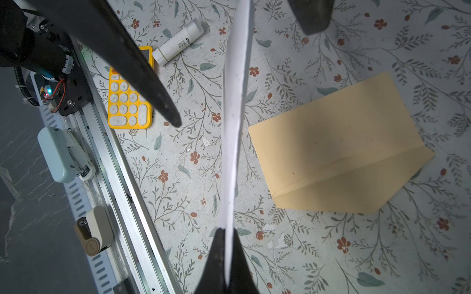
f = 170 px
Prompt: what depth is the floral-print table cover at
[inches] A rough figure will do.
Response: 9 inches

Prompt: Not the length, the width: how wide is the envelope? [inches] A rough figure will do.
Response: 9 inches

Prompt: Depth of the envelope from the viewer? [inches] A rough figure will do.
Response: 10 inches

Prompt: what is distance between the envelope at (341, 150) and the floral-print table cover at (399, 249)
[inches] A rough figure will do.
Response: 6 inches

